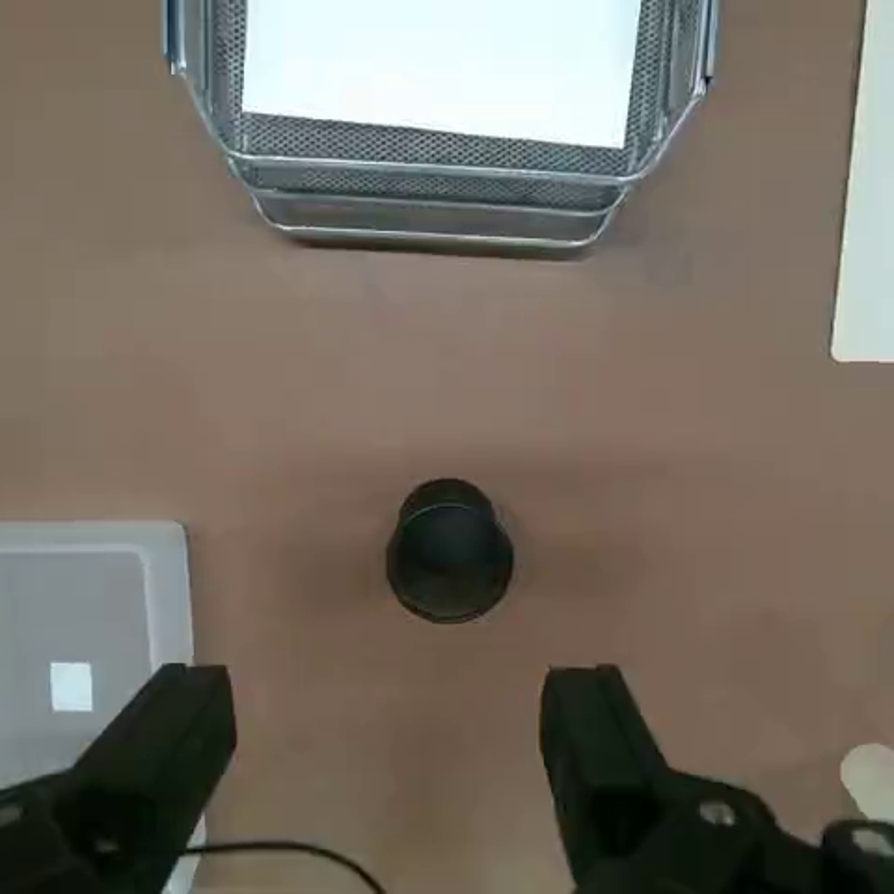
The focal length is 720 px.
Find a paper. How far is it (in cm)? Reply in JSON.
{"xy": [529, 69], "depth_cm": 39.3}
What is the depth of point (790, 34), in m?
0.536
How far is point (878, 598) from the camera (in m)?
0.617
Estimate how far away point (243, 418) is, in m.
0.584
